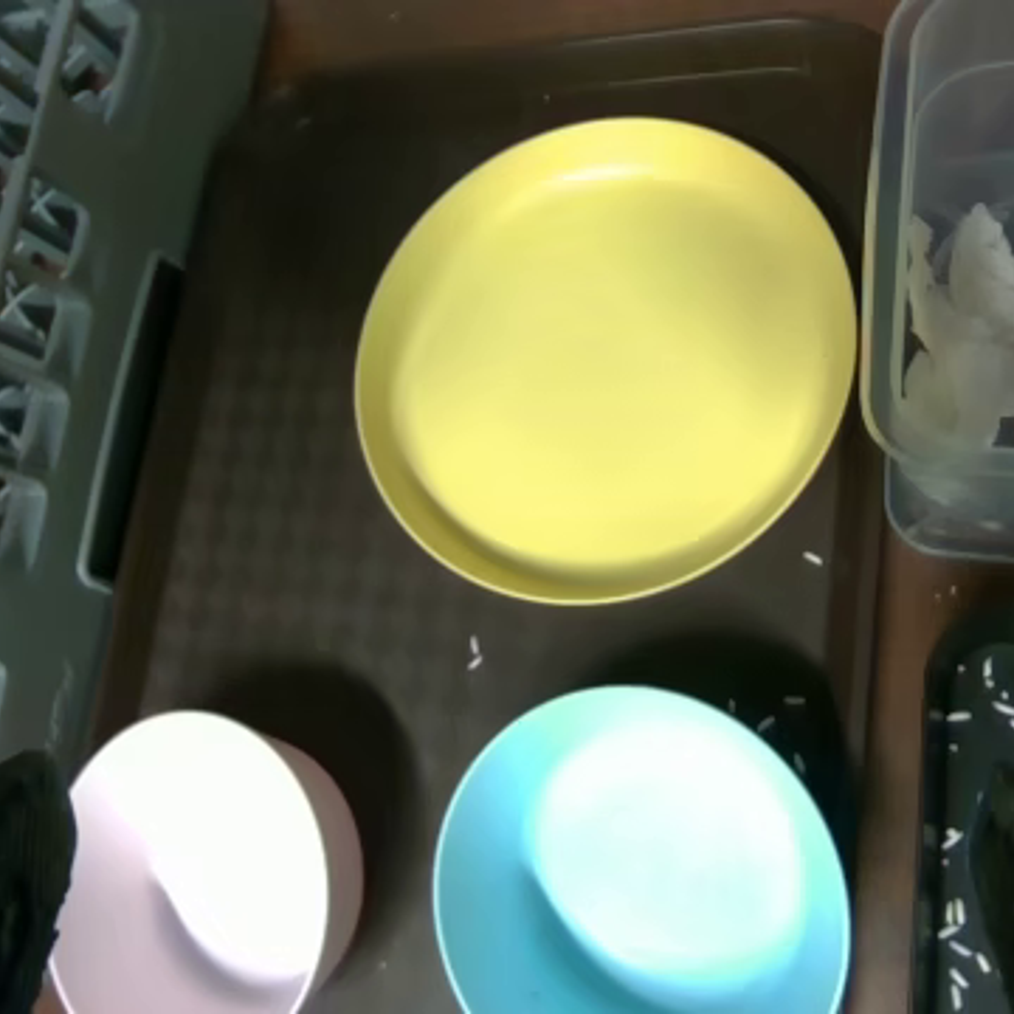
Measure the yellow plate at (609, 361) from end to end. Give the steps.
True size: about 18.7 cm
Opposite edges: (422, 543), (786, 179)
Size in pixels = sqrt((786 - 422)^2 + (543 - 179)^2) = 515 px
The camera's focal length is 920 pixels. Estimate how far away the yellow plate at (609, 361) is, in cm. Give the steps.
Depth = focal length * true size / size in pixels = 920 * 18.7 / 515 = 33.4 cm
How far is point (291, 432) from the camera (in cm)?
38.9
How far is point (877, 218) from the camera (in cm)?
23.4
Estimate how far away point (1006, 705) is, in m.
0.275
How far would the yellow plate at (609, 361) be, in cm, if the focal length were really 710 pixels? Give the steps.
Depth = focal length * true size / size in pixels = 710 * 18.7 / 515 = 25.8 cm
